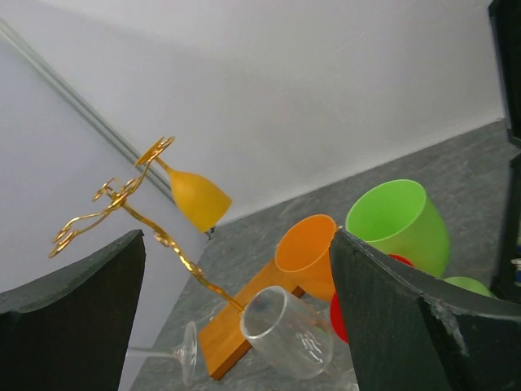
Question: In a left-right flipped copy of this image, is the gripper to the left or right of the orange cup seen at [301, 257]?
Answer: right

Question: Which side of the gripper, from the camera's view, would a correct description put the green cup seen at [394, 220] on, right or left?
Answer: right

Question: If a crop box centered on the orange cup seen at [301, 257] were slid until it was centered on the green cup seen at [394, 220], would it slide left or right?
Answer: right

